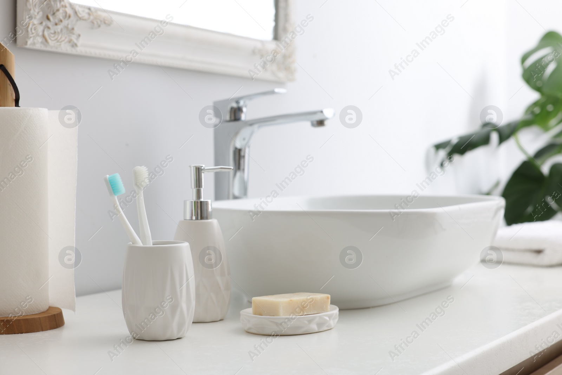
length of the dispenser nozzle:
64 millimetres
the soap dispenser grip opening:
59 millimetres
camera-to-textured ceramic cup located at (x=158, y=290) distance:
856 millimetres
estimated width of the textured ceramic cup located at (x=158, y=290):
77 millimetres
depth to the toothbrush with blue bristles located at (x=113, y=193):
871 millimetres
